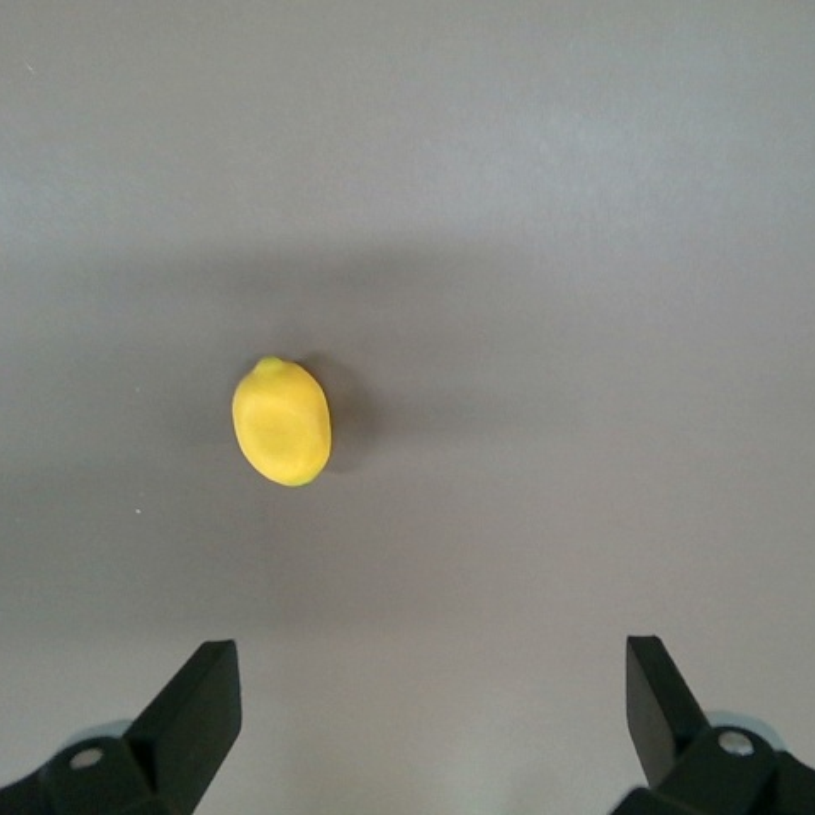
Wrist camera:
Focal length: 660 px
[request] End effector frame, image vertical: up or down toward the lemon?
[reply] up
[request] My fingers vs the lemon: how far apart, left to right, in millimetres? Leave out the unit. Positive means right.
[reply] -116
[request] Along the gripper's pointing direction, would the lemon lie beyond a 100 millimeters advance?
[reply] Yes.
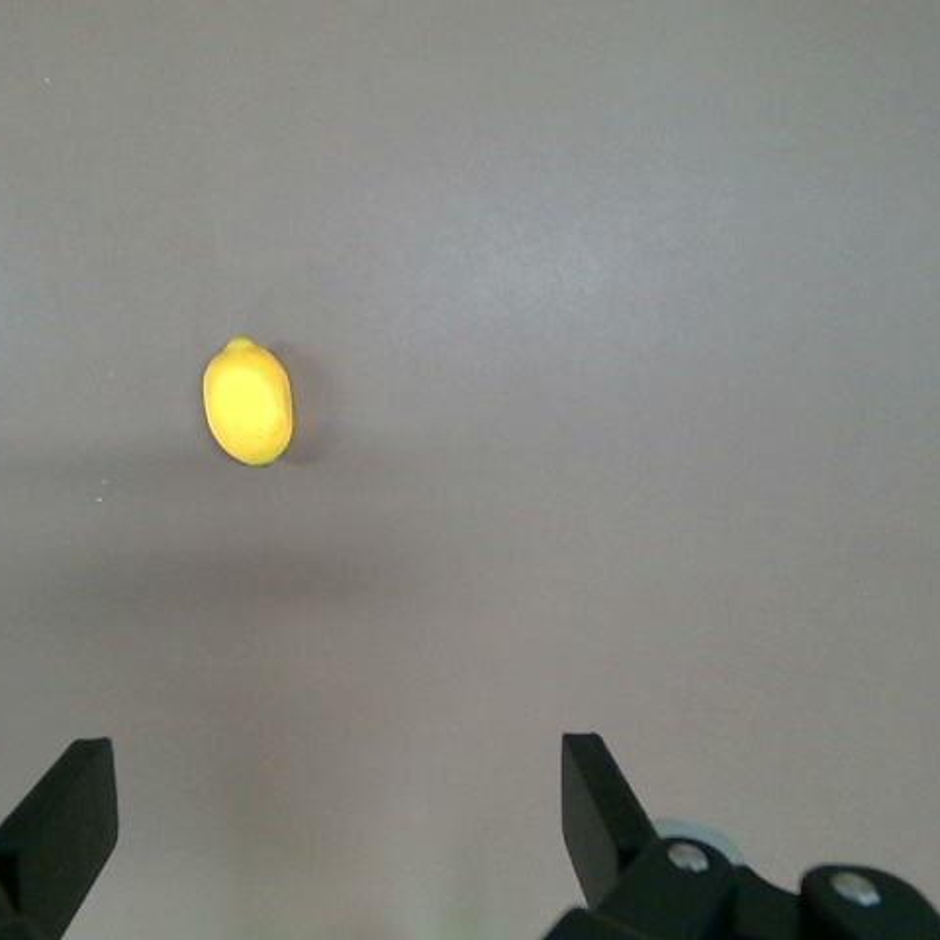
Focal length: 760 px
[request] End effector frame, image vertical: up or down toward the lemon?
[reply] up
[request] My fingers vs the lemon: how far apart, left to right, in millimetres? Leave out the unit. Positive means right.
[reply] -82
[request] Along the gripper's pointing direction, would the lemon lie beyond a 800 millimeters advance?
[reply] No.
